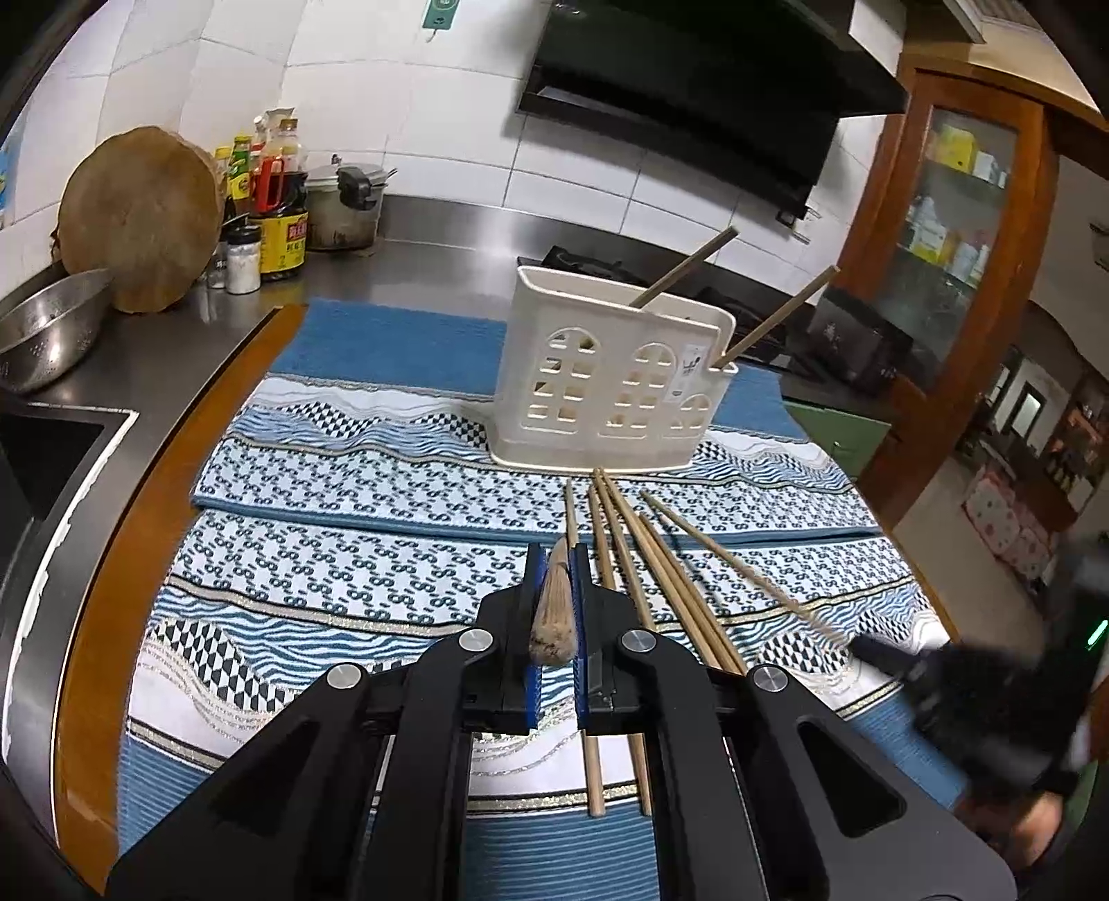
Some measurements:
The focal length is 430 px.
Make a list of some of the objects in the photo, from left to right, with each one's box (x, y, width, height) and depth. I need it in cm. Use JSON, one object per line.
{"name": "blue patterned tablecloth", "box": [119, 301, 840, 600], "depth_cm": 25.6}
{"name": "white seasoning jar", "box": [226, 223, 35, 72], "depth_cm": 47.1}
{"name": "metal pot", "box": [306, 157, 82, 93], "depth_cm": 66.3}
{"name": "white plastic utensil holder", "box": [489, 266, 248, 206], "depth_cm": 29.9}
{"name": "black gas stove", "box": [518, 245, 307, 136], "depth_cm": 100.3}

